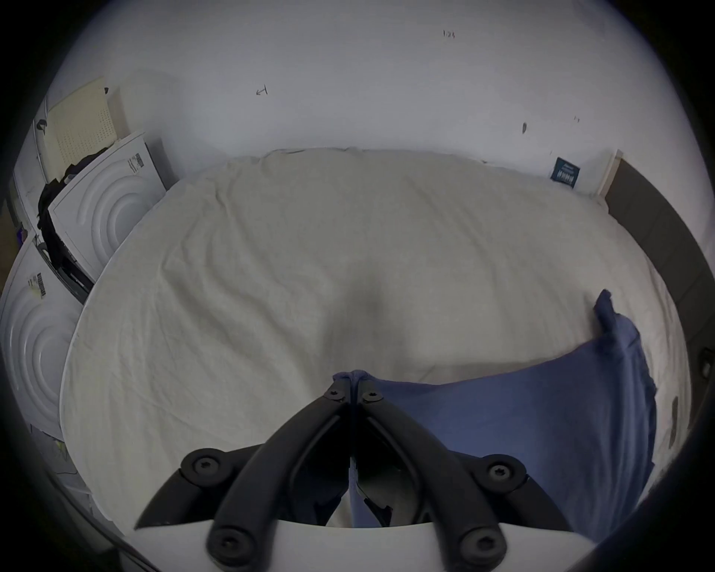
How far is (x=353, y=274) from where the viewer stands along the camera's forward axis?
0.27m

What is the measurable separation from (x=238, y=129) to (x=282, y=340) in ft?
2.90

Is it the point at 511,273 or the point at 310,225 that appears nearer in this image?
the point at 511,273

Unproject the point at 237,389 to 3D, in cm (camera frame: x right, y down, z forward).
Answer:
(-12.6, 10.7, 18.2)

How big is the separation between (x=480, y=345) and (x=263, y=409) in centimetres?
23.8

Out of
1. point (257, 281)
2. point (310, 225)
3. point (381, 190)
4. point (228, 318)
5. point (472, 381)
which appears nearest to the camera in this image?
point (472, 381)

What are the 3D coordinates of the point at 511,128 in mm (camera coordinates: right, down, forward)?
(575, -594, 500)

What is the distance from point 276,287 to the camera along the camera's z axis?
0.26 m

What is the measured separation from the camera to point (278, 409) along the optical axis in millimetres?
173

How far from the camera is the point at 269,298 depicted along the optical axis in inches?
9.76

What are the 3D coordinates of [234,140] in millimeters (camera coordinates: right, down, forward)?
(-507, -603, 640)

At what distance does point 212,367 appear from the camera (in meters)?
0.19

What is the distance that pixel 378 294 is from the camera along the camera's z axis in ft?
0.82

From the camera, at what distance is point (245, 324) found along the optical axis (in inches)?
8.88

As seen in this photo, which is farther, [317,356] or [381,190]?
[381,190]

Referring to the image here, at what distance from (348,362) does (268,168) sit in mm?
589

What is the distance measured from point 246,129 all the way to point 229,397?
908 mm

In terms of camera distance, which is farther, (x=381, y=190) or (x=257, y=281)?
(x=381, y=190)

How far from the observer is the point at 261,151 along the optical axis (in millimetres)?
684

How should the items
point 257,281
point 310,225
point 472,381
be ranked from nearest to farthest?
point 472,381 < point 257,281 < point 310,225

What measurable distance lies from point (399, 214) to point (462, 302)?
19.3 cm

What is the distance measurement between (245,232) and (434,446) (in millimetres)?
386

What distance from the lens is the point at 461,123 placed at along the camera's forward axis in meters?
0.55
